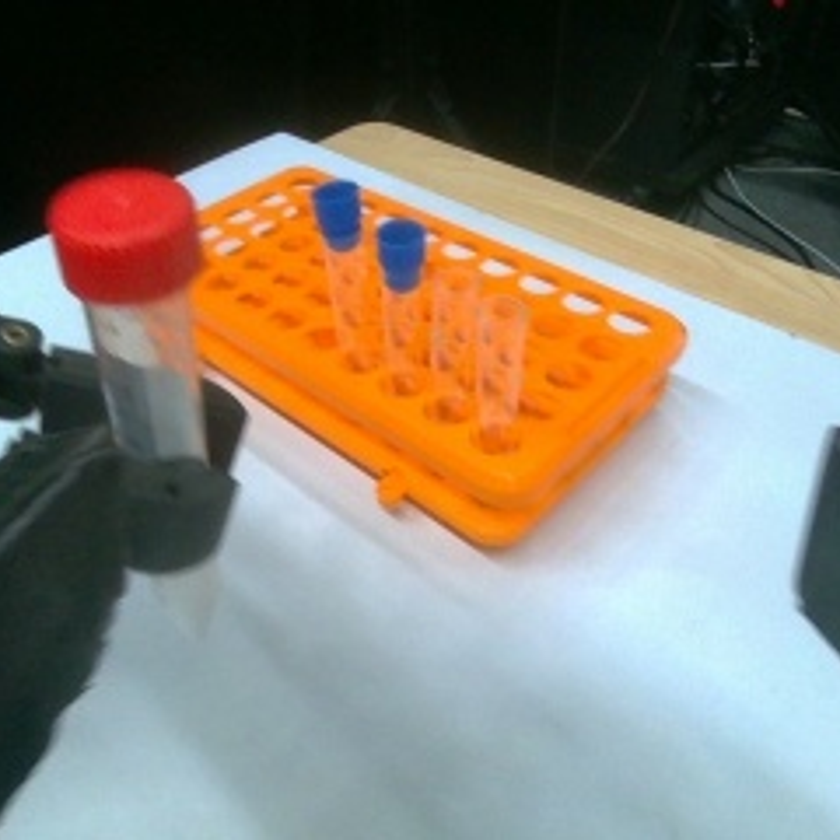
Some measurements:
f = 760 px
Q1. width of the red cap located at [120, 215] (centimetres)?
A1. 1.9 cm

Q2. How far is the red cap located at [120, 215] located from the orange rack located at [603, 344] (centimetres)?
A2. 23.6 cm

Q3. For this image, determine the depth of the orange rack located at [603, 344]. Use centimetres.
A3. 30.6 cm

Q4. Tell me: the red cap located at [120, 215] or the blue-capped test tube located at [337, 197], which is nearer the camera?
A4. the red cap

